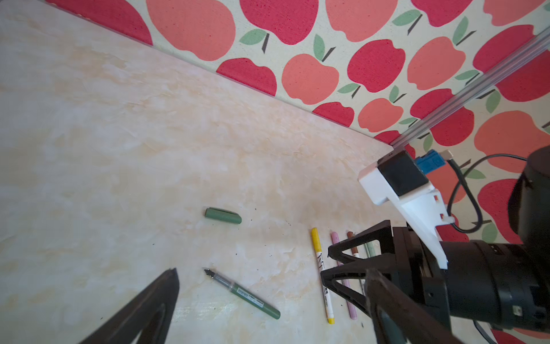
If the camera were rotated 180 degrees about its viewing axis, would the dark green pen at pixel 226,282 appear to the right of the gripper?
yes

Turning the picture a quarter turn clockwise, is the yellow cap at pixel 314,231 then above or below the stubby dark green plastic cap at pixel 218,214?
below

If this image loads line by line from the top down, which of the dark green pen at pixel 226,282 or the stubby dark green plastic cap at pixel 218,214 appears on screen first?
the stubby dark green plastic cap

